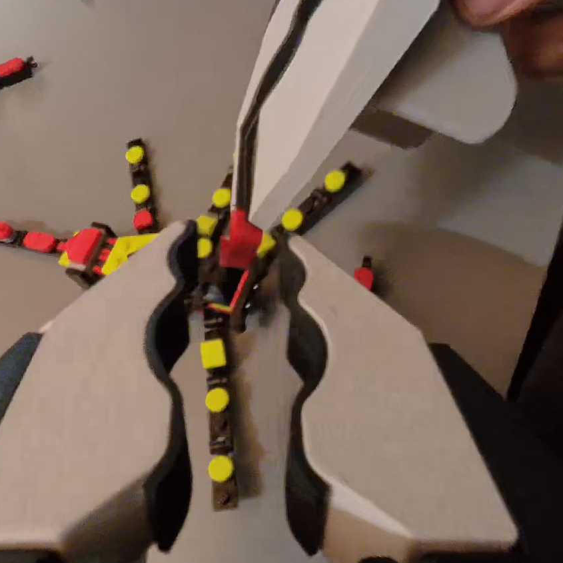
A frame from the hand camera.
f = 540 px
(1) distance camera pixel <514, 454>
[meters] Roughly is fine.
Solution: Approximately 0.08 m.
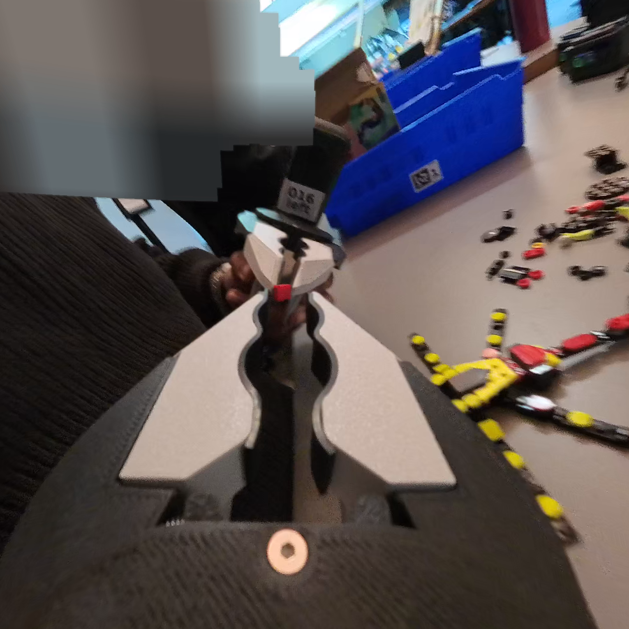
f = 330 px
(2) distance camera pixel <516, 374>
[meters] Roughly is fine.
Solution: Approximately 0.20 m.
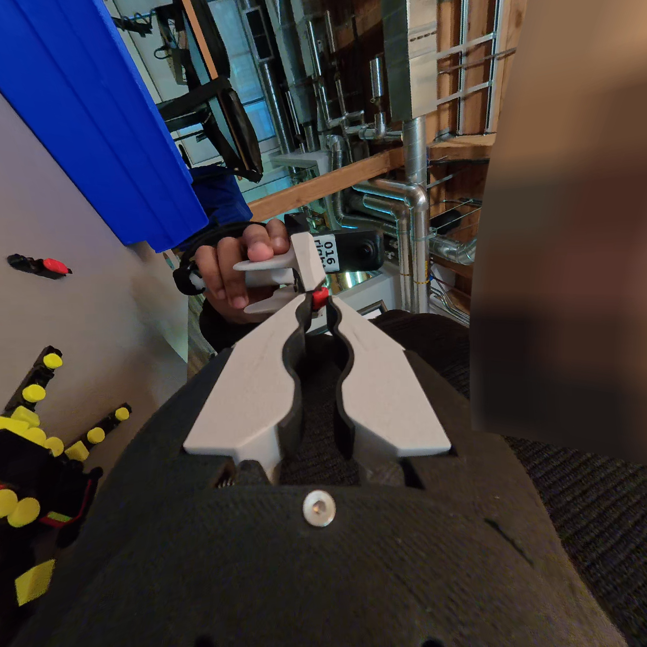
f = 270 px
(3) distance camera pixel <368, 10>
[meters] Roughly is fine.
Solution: Approximately 3.10 m.
